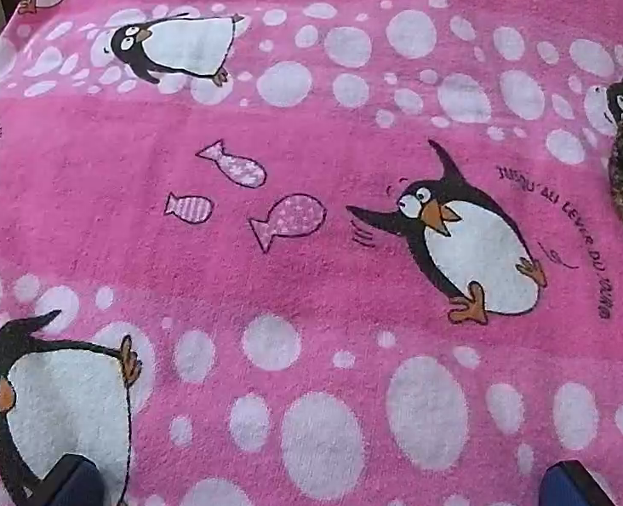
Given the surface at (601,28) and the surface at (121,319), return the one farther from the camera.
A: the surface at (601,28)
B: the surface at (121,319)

A: the surface at (601,28)

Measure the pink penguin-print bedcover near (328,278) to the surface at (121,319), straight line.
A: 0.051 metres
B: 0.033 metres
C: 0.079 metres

A: 0.051 metres

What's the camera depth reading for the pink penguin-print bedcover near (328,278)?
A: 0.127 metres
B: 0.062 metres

A: 0.127 metres

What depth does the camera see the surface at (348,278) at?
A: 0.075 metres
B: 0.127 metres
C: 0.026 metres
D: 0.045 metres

B: 0.127 metres

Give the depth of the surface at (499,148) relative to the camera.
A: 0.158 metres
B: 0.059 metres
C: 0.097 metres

A: 0.158 metres

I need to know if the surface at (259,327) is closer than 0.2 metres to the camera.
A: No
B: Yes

B: Yes

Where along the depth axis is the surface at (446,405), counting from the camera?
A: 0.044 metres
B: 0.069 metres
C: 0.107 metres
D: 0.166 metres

C: 0.107 metres

